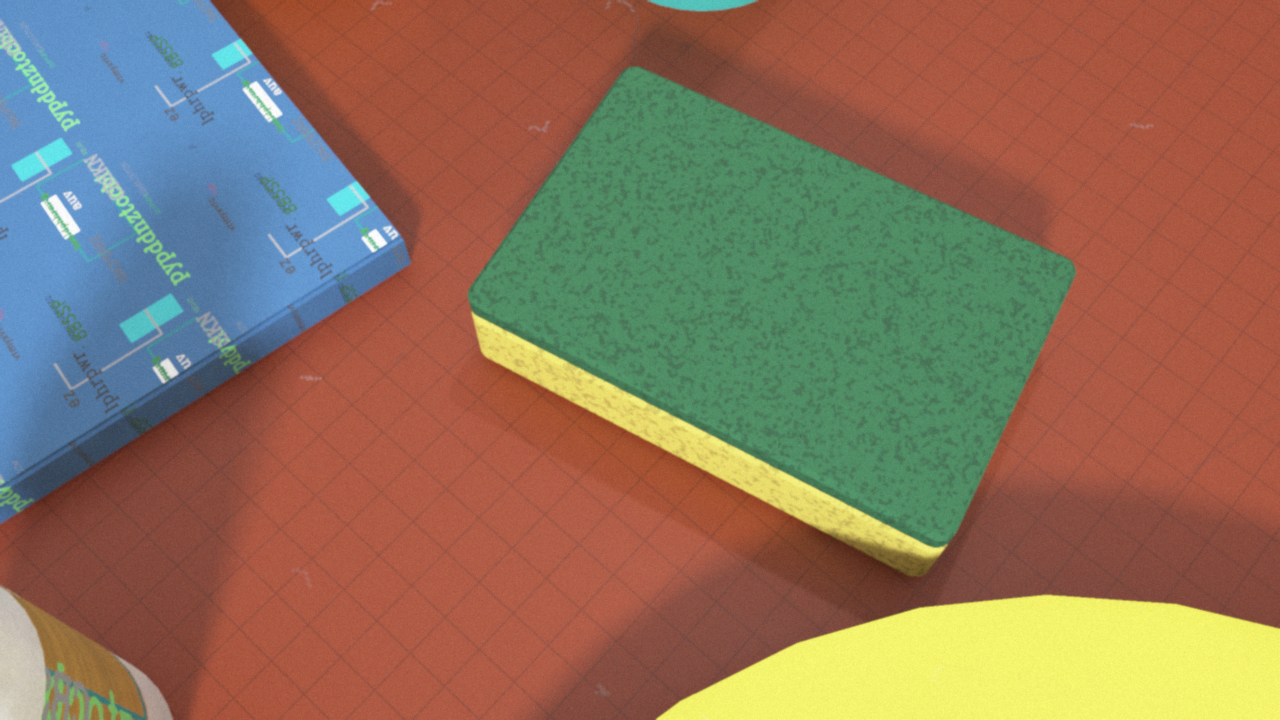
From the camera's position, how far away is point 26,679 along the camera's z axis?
175mm

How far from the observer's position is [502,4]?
311 mm

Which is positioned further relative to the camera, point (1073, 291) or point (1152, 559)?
point (1073, 291)

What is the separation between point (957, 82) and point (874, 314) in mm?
87

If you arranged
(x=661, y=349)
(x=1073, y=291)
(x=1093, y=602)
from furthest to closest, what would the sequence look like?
(x=1073, y=291) → (x=661, y=349) → (x=1093, y=602)

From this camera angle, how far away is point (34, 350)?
25.7 centimetres

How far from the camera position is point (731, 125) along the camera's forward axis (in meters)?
0.264

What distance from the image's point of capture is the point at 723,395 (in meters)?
0.236

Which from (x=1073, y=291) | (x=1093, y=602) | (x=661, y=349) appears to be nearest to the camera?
(x=1093, y=602)

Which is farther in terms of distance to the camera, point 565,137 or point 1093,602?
point 565,137

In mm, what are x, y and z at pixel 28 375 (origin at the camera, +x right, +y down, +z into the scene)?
(-124, 3, 254)

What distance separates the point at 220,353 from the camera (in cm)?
25.8

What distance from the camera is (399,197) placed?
0.286 meters

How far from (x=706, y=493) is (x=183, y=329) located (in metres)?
0.113

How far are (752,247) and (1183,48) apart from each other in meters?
0.135

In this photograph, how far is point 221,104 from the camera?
0.284m

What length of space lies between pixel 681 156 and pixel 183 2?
0.130 meters

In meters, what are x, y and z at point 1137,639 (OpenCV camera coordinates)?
(0.087, 0.049, 0.219)

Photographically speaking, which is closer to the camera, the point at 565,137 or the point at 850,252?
the point at 850,252

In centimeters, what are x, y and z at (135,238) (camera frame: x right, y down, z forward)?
(-10.8, -2.6, 26.8)

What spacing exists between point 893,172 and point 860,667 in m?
0.123

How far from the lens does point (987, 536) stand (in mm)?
251

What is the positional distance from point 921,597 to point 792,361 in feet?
0.176
